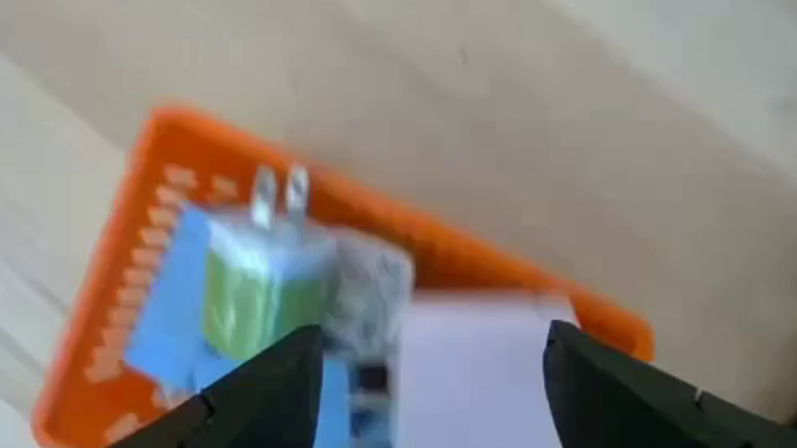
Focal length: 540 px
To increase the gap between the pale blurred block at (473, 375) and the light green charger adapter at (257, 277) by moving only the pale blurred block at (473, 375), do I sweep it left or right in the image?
Right.
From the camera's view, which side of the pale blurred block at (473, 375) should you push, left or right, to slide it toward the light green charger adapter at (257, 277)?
Right.
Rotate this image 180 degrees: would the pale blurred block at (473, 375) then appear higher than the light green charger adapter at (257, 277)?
Yes.
